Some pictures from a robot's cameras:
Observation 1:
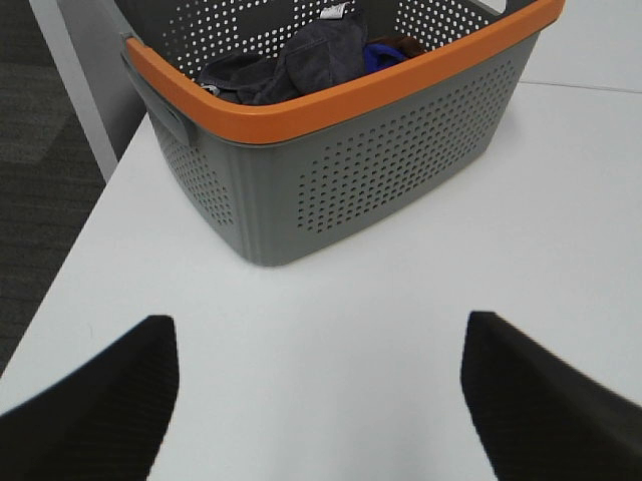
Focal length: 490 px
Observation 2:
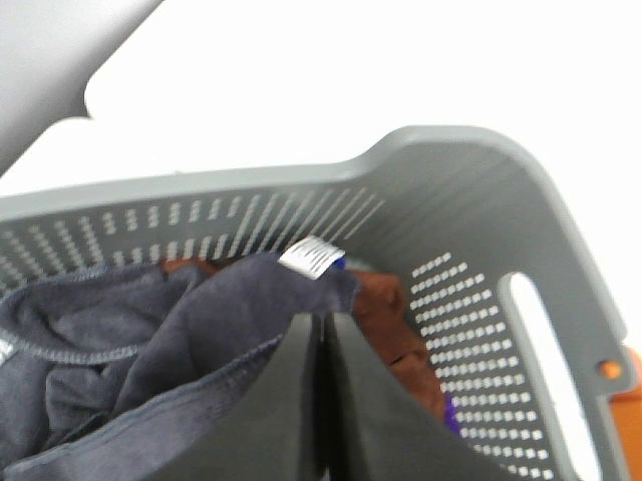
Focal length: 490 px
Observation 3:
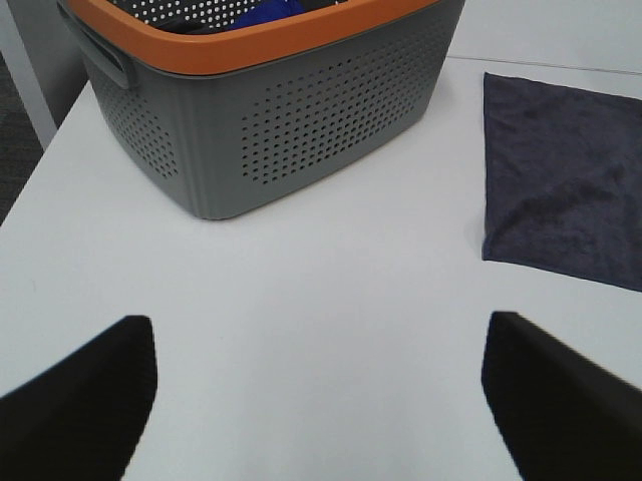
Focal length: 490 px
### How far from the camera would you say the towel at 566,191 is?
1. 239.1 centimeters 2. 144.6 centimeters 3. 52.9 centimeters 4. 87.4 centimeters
3

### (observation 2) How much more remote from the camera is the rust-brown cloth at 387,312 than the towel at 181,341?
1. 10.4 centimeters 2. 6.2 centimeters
2

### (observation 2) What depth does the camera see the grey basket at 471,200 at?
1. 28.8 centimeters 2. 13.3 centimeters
1

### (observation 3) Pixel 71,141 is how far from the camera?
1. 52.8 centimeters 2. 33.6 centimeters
1

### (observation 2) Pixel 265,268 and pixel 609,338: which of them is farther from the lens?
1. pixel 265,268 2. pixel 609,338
1

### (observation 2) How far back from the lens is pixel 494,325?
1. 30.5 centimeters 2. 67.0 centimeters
1

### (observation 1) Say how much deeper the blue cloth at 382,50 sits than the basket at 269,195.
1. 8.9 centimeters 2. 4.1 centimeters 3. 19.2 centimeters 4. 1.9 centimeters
3

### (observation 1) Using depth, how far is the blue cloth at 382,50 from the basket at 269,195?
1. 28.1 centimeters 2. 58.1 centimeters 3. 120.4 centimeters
1

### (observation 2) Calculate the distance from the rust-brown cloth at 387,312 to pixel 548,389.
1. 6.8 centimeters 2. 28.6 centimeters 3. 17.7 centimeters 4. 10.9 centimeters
4

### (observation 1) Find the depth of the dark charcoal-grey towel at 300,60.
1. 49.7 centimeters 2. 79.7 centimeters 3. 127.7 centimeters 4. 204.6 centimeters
1

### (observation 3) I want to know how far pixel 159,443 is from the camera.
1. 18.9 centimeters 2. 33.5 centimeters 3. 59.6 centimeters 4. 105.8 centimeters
2

